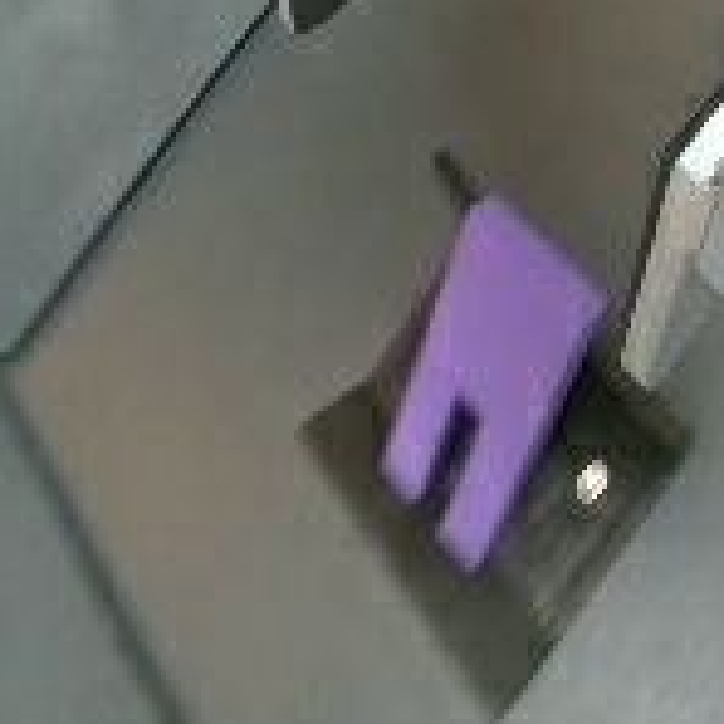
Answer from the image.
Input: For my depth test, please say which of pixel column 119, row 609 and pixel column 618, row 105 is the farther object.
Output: Pixel column 119, row 609.
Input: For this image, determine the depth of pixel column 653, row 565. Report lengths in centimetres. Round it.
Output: ~31 centimeters.
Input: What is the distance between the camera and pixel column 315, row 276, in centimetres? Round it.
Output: ~38 centimeters.
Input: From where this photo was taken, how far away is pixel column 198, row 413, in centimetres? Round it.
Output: ~39 centimeters.
